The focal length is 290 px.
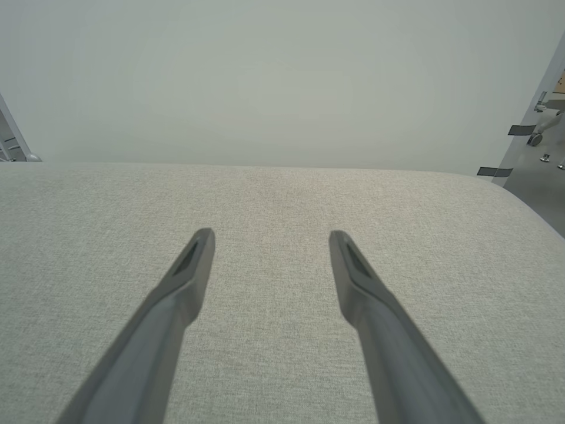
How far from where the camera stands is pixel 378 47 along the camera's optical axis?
0.505 meters

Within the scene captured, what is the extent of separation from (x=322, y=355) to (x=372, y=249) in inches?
5.15

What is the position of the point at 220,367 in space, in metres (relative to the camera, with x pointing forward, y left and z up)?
(0.206, 0.045, -0.113)

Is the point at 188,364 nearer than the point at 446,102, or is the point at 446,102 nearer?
the point at 188,364

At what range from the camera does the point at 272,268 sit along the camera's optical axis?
27.8 centimetres

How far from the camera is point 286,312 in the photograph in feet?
0.794

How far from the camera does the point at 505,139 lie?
582 millimetres

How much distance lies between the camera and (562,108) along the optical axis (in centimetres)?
149.7

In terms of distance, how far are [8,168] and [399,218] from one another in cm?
61.9

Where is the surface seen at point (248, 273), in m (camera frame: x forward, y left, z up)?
(0.272, 0.032, -0.059)

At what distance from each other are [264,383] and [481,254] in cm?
26.1

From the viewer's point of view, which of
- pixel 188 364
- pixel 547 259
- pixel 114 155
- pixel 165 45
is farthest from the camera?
pixel 114 155

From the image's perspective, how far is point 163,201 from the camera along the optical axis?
0.360 metres

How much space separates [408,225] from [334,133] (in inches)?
12.61

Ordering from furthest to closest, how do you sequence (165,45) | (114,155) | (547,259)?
(114,155), (165,45), (547,259)

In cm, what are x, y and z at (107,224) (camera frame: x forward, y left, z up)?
(31.8, 20.2, -1.4)

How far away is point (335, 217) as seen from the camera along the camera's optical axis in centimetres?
35.0

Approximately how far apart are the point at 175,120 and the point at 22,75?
1.244ft

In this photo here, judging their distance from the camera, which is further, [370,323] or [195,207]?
[195,207]

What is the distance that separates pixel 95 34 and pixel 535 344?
0.794m

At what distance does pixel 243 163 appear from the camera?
0.674 metres

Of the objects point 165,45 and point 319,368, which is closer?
point 319,368

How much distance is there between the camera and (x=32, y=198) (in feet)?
1.180
